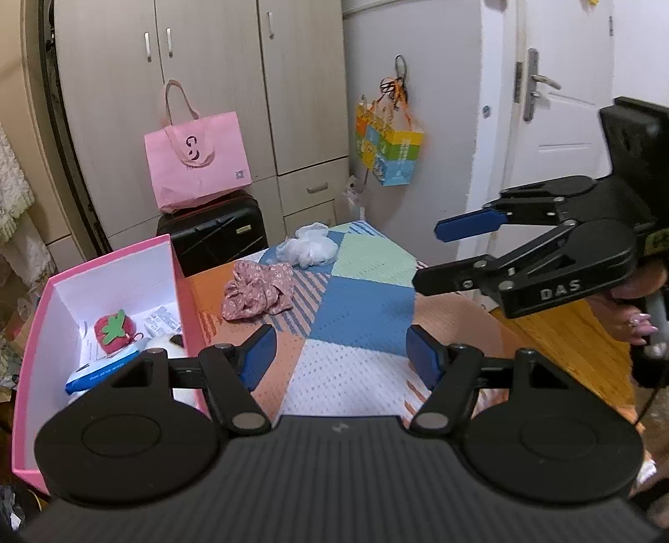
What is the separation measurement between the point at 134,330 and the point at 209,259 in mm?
599

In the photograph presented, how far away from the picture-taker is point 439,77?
0.76 metres

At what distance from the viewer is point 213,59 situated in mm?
827

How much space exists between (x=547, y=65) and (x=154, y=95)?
1.23 meters

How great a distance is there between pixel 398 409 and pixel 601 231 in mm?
247

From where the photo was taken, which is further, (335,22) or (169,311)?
(335,22)

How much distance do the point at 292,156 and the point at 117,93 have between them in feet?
2.37

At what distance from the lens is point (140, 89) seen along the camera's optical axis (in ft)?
2.43

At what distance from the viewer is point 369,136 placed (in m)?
1.00

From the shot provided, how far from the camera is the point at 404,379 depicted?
1.037ft

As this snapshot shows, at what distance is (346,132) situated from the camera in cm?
127.3

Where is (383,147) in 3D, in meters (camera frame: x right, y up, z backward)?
(0.141, 0.347, -0.932)

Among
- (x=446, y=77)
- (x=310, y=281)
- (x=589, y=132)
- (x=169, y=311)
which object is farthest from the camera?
(x=589, y=132)

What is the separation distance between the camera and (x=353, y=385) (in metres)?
0.31

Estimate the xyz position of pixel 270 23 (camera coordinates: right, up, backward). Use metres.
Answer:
(-0.239, 0.828, -0.855)

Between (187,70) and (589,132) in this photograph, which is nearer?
(187,70)

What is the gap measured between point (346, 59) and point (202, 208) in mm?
847

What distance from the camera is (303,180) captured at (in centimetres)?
128.0

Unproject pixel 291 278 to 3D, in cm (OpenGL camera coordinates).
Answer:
(-6.7, -2.9, -44.3)

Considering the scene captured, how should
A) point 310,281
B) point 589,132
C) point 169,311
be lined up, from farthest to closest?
point 589,132 > point 310,281 > point 169,311

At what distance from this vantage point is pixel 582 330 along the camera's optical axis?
1.08m

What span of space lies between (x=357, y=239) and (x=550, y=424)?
496mm

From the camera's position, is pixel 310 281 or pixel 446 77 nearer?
pixel 310 281
